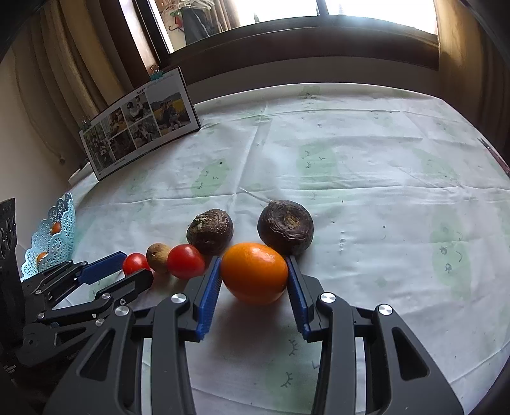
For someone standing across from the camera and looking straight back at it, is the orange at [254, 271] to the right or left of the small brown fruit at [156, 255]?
left

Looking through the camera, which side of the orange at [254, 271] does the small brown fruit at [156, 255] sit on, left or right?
left

